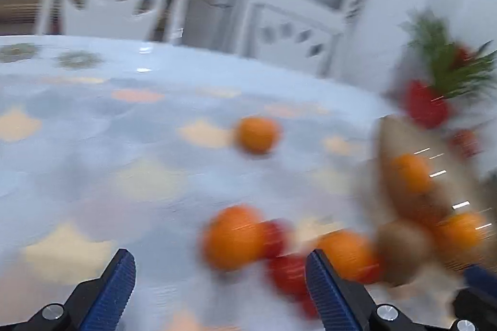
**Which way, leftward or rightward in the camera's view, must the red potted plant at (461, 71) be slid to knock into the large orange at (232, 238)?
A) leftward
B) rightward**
A

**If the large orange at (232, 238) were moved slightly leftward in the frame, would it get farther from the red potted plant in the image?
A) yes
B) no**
A

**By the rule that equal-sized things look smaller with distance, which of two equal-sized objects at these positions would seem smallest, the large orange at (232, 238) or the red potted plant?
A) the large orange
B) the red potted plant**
B

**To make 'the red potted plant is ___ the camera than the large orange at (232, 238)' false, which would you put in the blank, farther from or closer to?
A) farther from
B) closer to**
B

